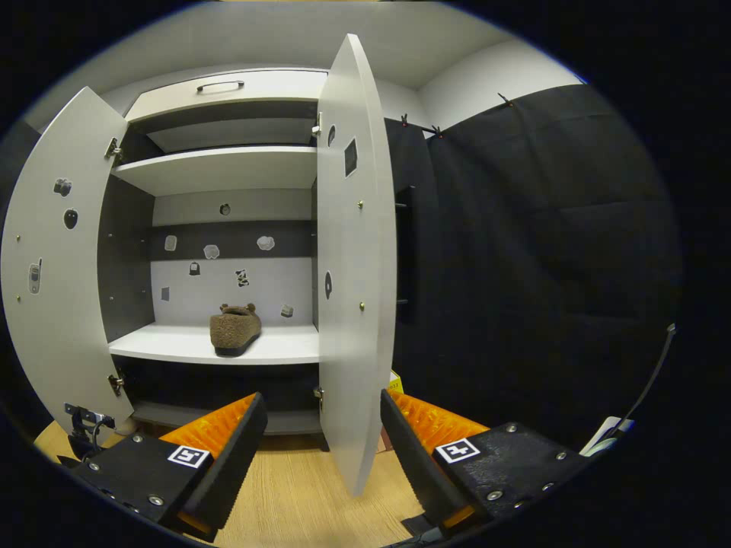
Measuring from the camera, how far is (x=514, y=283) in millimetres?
884

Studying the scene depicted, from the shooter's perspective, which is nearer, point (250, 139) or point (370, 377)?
point (370, 377)

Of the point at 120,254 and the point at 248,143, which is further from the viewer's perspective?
the point at 248,143

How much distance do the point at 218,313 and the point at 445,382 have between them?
43.72 inches

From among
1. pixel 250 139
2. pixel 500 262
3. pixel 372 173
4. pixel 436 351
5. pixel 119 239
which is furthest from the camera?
pixel 436 351

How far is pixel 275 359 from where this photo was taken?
1.361 feet

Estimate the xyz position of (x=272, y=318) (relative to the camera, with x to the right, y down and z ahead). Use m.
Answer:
(-0.280, 0.155, 0.689)

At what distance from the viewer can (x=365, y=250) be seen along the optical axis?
0.722ft

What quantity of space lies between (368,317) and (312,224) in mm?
538

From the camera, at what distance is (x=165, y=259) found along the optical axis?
1.857ft

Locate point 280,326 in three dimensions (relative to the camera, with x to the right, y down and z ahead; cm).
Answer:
(-24.0, 17.4, 65.1)

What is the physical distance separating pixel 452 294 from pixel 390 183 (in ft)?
3.473

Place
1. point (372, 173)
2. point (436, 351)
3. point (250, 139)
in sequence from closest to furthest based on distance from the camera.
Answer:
point (372, 173) → point (250, 139) → point (436, 351)

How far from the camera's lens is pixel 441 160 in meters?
1.210

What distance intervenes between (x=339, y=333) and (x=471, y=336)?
94.2 cm

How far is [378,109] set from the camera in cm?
18.7

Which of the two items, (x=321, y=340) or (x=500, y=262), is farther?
(x=500, y=262)

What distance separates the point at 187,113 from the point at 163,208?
37.2 centimetres

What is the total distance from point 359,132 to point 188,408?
687 millimetres

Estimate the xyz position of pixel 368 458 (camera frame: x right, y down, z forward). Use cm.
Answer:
(1.9, 24.0, 20.4)

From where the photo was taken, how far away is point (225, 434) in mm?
81

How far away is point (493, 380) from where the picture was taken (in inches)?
35.06

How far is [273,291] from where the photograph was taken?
68.9 centimetres
